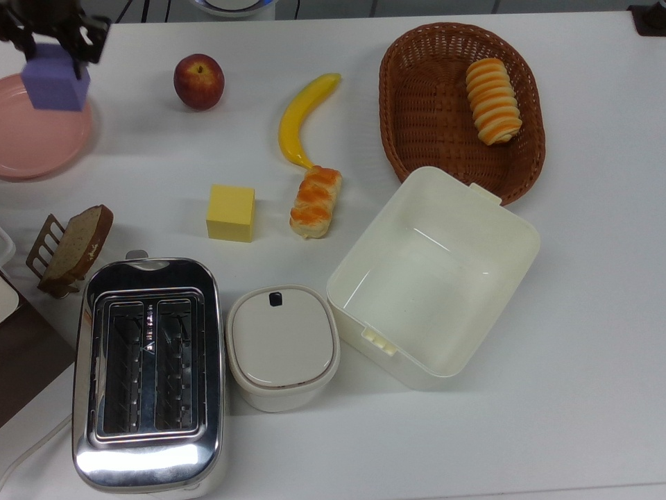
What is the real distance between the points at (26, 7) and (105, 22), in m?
0.093
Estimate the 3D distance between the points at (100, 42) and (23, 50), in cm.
11.4
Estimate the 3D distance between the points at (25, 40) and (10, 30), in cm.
2.9
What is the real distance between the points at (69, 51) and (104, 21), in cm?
5.8
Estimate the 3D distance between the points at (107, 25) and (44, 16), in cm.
8.2
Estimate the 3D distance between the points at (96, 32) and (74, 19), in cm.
2.9
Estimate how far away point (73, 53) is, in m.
0.734
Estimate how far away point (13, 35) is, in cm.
72.7
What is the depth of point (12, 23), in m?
0.730
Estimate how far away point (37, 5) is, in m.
0.630
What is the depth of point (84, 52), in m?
0.743
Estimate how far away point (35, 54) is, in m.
0.776
